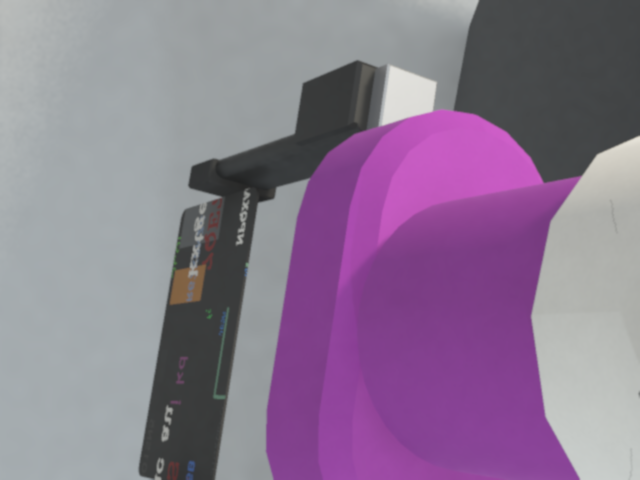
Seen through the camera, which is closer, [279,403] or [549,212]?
[549,212]

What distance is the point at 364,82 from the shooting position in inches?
9.66

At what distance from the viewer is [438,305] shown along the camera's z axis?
0.17 metres

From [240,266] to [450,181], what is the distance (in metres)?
0.10

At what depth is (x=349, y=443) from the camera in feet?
0.64

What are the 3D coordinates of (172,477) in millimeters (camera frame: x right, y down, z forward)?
(-43, 69, 309)

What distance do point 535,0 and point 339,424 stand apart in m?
0.99

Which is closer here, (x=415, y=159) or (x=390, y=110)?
(x=415, y=159)

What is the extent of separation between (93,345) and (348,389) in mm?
1328

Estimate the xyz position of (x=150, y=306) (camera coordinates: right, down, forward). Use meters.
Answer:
(-0.241, 0.095, 1.515)

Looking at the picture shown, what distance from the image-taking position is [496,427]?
166mm

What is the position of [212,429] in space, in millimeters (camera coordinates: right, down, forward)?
(-30, 52, 293)

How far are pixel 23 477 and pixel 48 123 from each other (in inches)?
21.59

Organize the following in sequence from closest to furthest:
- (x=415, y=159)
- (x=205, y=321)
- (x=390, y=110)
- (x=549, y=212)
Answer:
(x=549, y=212) → (x=415, y=159) → (x=390, y=110) → (x=205, y=321)

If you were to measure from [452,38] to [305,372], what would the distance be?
1.65 meters

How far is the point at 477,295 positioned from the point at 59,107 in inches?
61.39

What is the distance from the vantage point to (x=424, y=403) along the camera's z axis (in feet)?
0.59

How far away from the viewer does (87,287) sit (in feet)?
4.98

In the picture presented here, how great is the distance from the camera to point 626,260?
0.440 feet

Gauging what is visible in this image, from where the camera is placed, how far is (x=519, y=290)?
0.16 m

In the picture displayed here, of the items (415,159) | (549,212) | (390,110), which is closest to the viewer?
(549,212)

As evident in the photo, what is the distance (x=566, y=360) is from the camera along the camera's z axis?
0.14 meters

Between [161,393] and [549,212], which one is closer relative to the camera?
[549,212]
